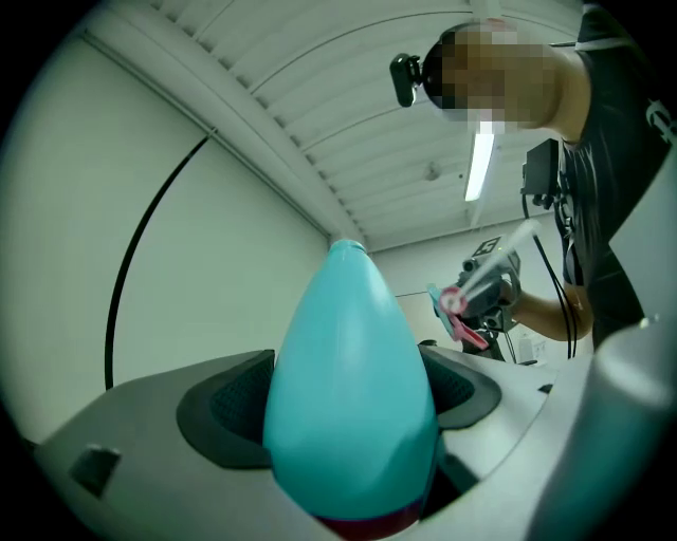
### Which is farther from the spot the photo was taken from, point <215, 159> or the bottle at <354, 391>?
point <215, 159>

### Which is farther from the spot the photo was taken from, point <379, 227> or point <354, 122>?
point <379, 227>

### Which is farther from the spot the photo was taken from, point <275, 156> or point <350, 215>?
point <350, 215>

### Which is farther from the spot the photo was taken from, point <452, 242> or point <481, 185>?
point <452, 242>

### In the actual world, the bottle at <354, 391> is how far from point <379, 227>? A rough figure will do. Spell it out.
two hundred seventy-one centimetres

### Tell me how far it is between point <275, 156> and point <354, 122>. A rough figure will do. Spell it out.
seventy-seven centimetres

